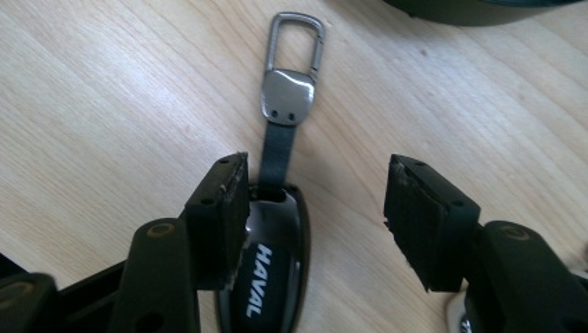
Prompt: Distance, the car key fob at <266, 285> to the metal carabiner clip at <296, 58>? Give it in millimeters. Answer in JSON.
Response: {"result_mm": 96}

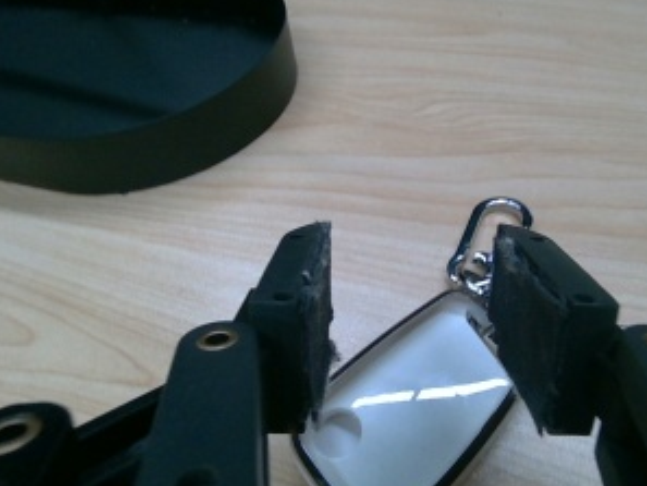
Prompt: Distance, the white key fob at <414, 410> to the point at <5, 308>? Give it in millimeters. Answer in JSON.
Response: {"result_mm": 147}

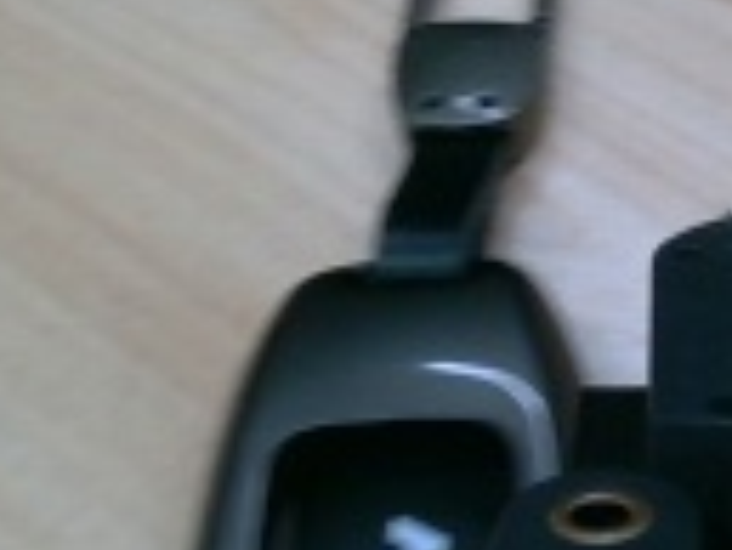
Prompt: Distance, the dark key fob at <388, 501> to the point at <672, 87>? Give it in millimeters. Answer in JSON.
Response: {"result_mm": 75}

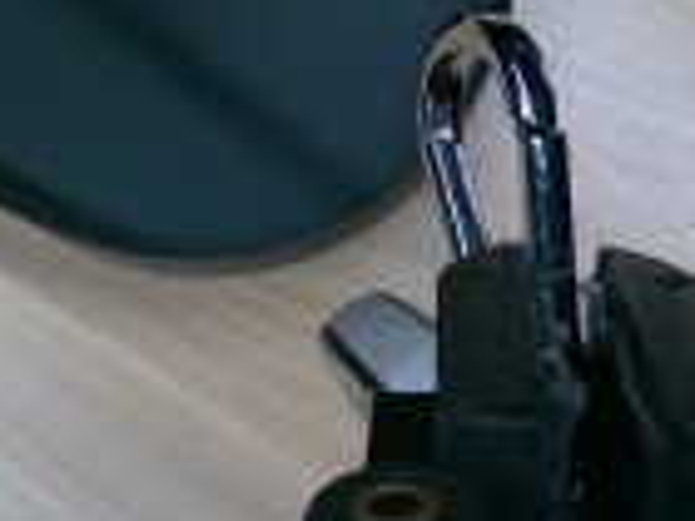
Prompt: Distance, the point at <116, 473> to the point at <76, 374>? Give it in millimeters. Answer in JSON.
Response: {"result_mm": 26}

